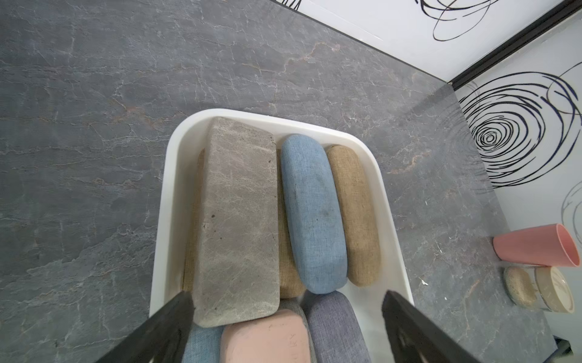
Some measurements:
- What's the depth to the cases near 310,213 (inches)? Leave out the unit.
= 7.9
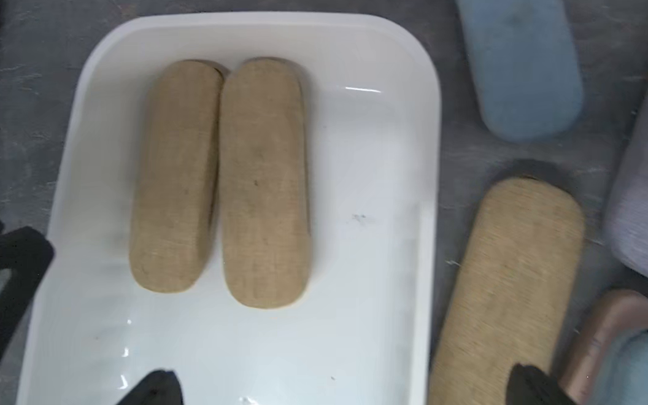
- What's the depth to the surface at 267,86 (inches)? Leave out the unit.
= 11.3
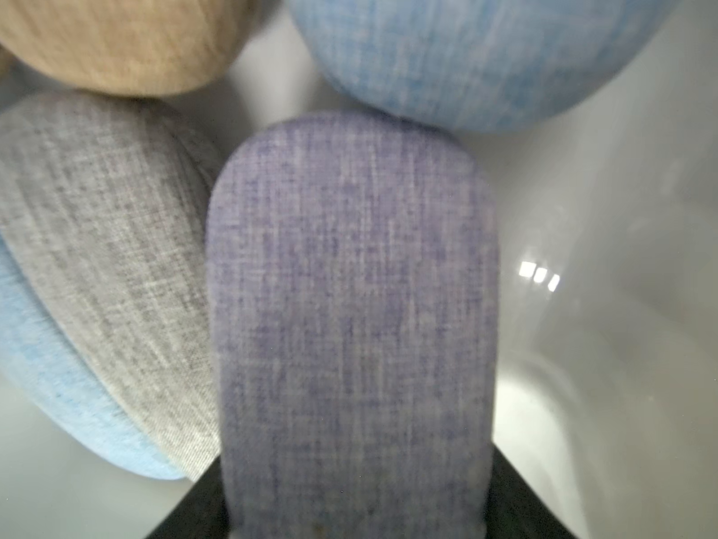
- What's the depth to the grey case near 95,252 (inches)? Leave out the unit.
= 2.6
